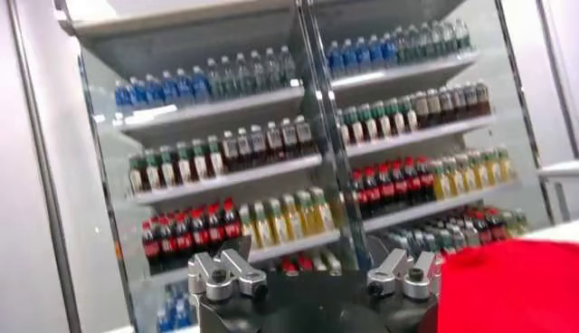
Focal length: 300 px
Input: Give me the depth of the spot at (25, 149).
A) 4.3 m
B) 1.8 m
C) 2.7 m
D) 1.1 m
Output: B
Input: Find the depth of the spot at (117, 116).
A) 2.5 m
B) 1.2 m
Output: B
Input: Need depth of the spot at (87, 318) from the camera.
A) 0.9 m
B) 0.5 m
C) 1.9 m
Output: C
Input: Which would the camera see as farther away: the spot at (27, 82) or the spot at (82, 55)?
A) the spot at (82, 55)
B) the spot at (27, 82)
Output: B
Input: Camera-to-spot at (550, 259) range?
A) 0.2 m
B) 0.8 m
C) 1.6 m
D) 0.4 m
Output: D
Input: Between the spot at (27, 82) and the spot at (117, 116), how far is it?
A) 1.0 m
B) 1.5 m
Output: A
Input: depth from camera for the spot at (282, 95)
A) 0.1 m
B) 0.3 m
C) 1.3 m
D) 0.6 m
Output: C
